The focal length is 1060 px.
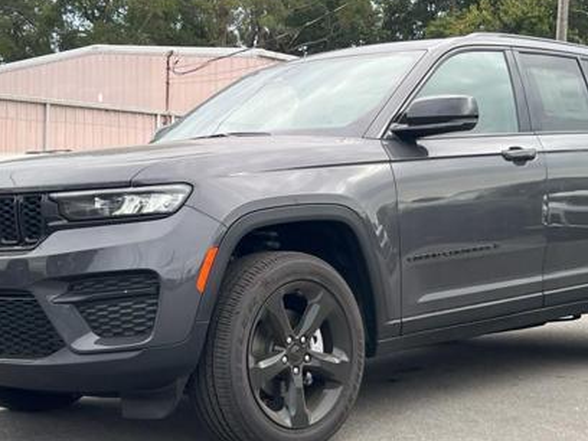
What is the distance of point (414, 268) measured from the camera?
4.80 meters

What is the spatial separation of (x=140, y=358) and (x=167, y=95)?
29.9m

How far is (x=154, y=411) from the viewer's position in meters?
4.11

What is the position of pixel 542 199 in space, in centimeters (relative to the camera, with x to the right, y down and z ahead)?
(130, -11, 549)

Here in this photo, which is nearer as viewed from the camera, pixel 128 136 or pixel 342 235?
pixel 342 235

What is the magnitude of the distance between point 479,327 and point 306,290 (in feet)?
4.09

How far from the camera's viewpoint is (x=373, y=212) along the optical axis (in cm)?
462

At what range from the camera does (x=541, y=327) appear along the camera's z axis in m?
7.95

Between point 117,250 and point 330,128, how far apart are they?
4.57 ft

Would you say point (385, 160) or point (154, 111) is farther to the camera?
point (154, 111)

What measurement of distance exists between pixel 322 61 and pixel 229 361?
2.19 metres

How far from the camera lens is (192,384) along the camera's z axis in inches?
165

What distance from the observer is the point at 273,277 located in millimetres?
4233

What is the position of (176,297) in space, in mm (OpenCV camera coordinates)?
(-440, 288, 3977)

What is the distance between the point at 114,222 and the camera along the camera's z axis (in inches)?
158

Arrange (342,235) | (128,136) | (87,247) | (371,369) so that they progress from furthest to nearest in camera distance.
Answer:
(128,136)
(371,369)
(342,235)
(87,247)

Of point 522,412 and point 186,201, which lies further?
point 522,412

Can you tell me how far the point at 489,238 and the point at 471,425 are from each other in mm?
925

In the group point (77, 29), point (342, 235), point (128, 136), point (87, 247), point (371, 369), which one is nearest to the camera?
point (87, 247)

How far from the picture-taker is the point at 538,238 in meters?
5.46

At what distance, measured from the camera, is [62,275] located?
3.94m

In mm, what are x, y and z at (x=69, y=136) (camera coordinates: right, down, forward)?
(-4511, -1699, 21318)

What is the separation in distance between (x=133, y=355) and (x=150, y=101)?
30.2m
